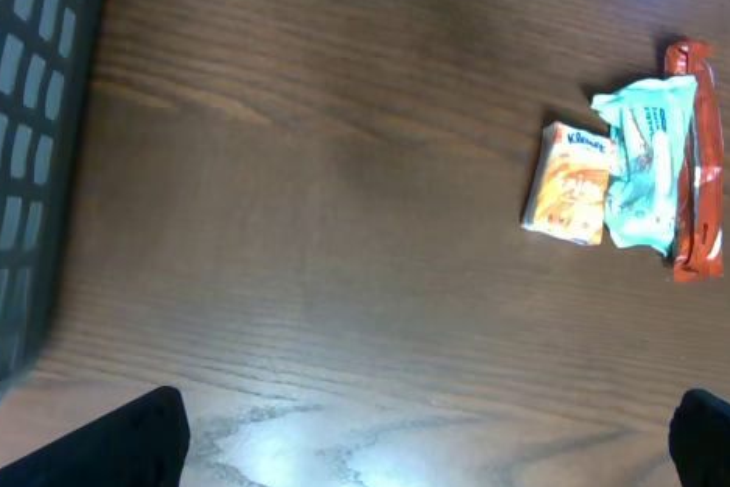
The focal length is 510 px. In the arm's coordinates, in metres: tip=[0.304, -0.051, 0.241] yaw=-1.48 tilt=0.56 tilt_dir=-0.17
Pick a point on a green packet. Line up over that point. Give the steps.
Green packet: at (648, 111)
Going straight down, the gripper lands at: (367, 319)
Offset right in the image ~ 0.180 m
Offset up in the image ~ 0.140 m
Image right, in the arm's axes = (cos(yaw), sin(yaw)) = (cos(-1.48), sin(-1.48)) = (0.091, -0.996)
Image up, in the arm's axes = (-sin(yaw), cos(yaw)) = (0.996, 0.091)
Move = offset right * image right + offset up * image up = 0.180 * (0.091, -0.996) + 0.140 * (0.996, 0.091) = (0.156, -0.167) m
Target = tip + move = (0.304, -0.051) + (0.156, -0.167) = (0.460, -0.218) m
Length of the move = sqrt(0.156**2 + (-0.167)**2) = 0.229 m
Already lined up (within 0.02 m)? 0.229 >= 0.02, so no
